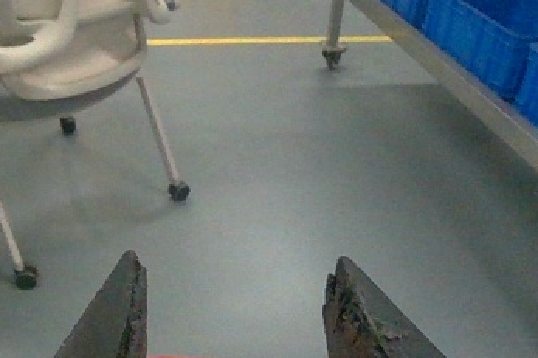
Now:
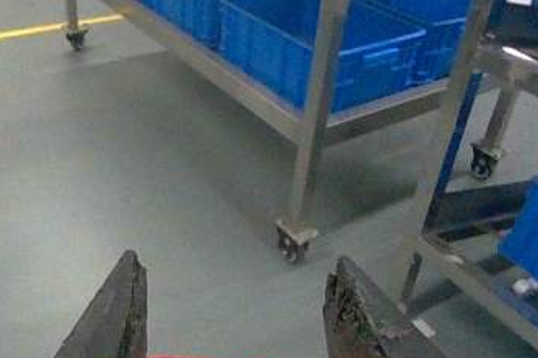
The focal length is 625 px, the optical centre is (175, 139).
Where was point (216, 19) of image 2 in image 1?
[519, 67]
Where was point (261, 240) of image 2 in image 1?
[526, 333]
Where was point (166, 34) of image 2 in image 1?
[445, 70]
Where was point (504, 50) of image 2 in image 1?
out of view
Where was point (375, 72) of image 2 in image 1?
out of view
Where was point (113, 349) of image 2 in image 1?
on the gripper
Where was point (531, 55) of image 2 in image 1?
out of view
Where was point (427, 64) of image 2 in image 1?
out of view
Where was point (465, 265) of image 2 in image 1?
out of view
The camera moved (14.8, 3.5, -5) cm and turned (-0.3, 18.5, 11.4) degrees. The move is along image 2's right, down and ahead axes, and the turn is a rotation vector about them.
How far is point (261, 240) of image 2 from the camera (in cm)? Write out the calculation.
In image 1: (526, 333)
Lens distortion: small
Without the rotation = (526, 333) rotated by (0.3, -18.5, -11.4) degrees = (321, 261)
Shift in x = 321 − 261 = 60 px
Pixels from centre = 321 − 175 = 146 px
Depth = (focal length × move right − pixels from centre × move ahead) ÷ shift = (625 × 14.8 − 146 × (-5)) ÷ 60 = (9250 − (-730)) ÷ 60 = 9980 ÷ 60 = 166.3 cm
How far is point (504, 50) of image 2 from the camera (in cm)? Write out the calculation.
In image 1: out of view, so can't triangulate
Depth by eye ≈ 101.6 cm
